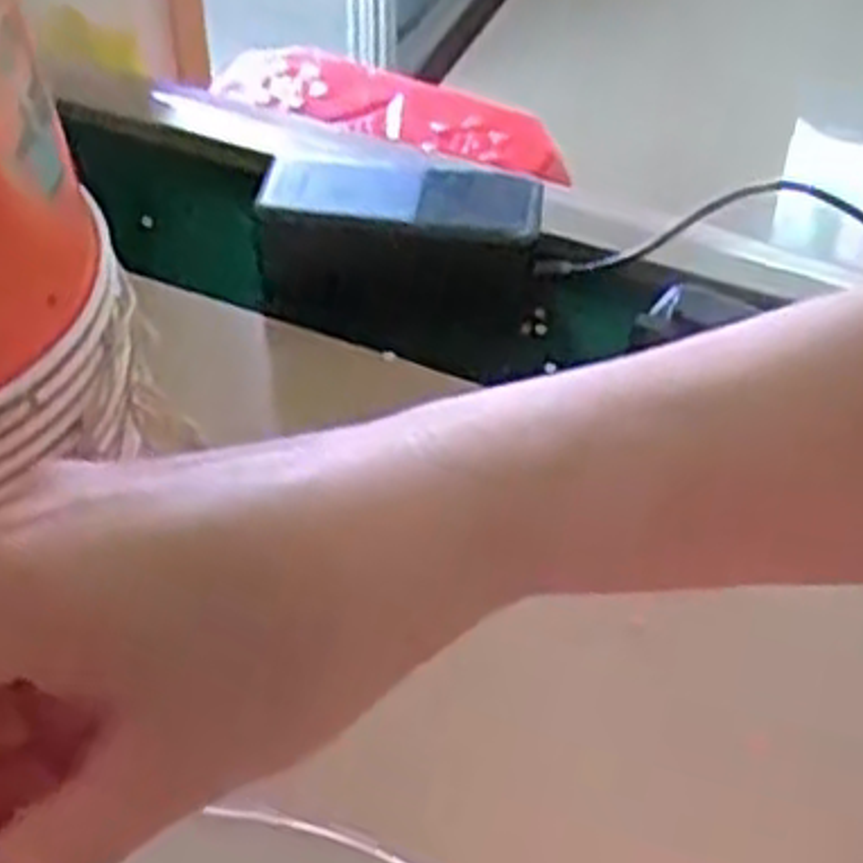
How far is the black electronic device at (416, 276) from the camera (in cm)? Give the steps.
Endpoints: (258, 258), (535, 258)
True size ≈ 13.2 cm
Size in pixels = 535 - 258 = 277 px
Focal length ≈ 1330 px
Distance from the camera = focal length × true size / size in pixels = 1330 × 13.2 / 277 = 63.4 cm
